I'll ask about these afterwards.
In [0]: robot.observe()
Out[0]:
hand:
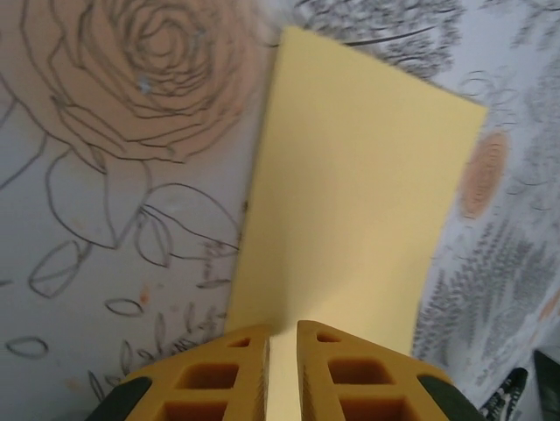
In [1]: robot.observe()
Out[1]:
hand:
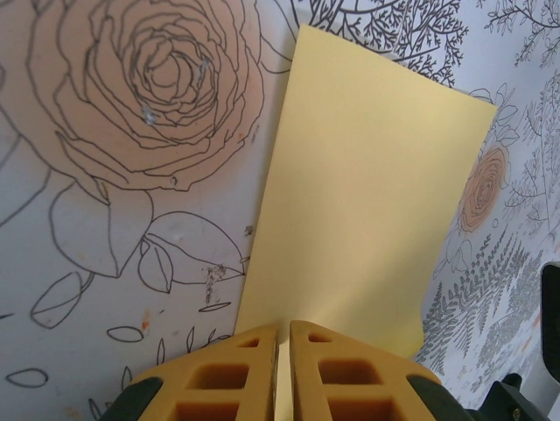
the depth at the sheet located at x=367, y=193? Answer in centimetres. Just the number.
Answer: 9.7
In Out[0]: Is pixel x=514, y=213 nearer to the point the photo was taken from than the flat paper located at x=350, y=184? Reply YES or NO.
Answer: NO
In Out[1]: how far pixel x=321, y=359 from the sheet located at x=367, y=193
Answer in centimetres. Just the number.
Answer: 4.7
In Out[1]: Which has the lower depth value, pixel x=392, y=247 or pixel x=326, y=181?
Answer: pixel x=326, y=181
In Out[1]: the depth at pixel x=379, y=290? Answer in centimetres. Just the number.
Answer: 12.1
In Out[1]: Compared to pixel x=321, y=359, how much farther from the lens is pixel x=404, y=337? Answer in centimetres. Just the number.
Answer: 8.2
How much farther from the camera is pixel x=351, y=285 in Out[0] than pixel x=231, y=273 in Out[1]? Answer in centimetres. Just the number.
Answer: 3.4
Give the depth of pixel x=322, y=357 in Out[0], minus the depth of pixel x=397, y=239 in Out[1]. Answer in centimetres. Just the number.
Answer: -4.6
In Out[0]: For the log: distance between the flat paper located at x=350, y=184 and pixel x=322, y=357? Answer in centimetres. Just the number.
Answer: 4.5
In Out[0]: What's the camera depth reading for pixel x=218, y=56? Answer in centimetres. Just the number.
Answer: 6.1
